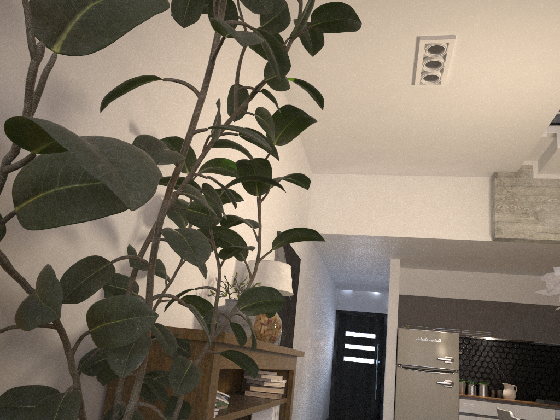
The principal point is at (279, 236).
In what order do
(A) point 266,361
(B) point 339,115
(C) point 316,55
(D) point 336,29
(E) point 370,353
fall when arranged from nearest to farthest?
1. (D) point 336,29
2. (A) point 266,361
3. (C) point 316,55
4. (B) point 339,115
5. (E) point 370,353

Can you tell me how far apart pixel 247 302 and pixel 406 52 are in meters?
3.02

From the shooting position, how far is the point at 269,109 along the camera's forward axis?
407 cm

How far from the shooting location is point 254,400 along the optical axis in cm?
288

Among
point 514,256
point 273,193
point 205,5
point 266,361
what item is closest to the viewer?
point 205,5

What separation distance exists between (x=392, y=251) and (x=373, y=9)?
3968 mm

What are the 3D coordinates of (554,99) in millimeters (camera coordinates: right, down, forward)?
(2419, -1205, 4263)

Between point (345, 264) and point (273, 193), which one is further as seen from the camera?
point (345, 264)

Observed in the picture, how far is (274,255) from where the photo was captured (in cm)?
452

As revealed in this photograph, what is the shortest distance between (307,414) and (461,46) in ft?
17.5

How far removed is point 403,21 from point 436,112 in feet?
4.46

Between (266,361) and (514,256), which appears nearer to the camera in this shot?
(266,361)

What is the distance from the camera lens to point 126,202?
0.45 m

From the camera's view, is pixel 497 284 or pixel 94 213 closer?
pixel 94 213

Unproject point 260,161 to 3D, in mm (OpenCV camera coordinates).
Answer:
(-66, -255, 1646)

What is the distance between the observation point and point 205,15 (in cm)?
263

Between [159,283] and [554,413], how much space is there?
6.16 metres

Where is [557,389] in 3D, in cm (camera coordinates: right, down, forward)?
(395, 218, 690)

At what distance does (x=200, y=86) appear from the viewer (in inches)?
102

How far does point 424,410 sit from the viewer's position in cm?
652

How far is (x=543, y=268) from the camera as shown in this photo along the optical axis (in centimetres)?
688

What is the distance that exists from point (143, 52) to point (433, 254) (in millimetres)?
5539

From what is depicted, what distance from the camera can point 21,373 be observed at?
55.4 inches
